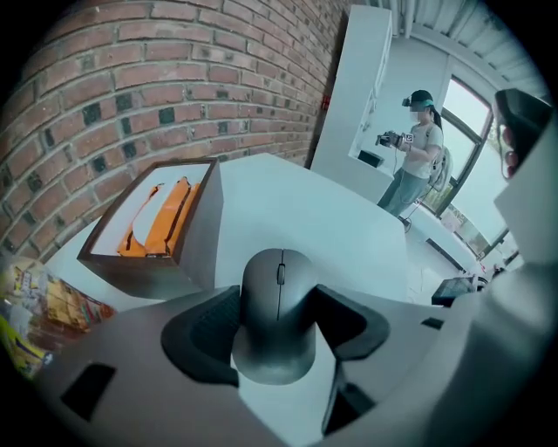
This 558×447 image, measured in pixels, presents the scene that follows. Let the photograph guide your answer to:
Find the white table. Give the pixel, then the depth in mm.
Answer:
[296, 209], 292 mm

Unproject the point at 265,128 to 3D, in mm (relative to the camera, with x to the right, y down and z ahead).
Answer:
(-55, -416, 513)

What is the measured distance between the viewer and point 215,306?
68 mm

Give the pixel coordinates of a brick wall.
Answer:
(174, 96)

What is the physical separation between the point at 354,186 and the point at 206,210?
3.386 ft

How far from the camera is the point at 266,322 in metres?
0.085

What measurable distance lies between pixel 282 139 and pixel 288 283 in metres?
0.746

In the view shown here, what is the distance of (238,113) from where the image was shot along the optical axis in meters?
0.373

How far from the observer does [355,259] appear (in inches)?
8.40

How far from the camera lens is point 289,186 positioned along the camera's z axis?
36.0cm

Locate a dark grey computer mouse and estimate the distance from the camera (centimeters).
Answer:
(277, 302), 9.1 centimeters

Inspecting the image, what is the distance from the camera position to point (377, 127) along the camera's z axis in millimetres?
1138

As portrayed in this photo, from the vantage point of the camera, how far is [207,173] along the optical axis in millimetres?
159

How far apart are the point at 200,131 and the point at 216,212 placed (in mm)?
314

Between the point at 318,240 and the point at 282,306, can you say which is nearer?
the point at 282,306

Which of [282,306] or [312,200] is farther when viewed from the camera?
[312,200]

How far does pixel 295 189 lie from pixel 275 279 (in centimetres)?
29.5

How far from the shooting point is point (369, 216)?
31.6cm

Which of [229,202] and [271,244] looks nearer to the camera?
[271,244]

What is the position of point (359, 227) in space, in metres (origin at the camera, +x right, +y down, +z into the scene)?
(0.192, 0.013, 0.279)
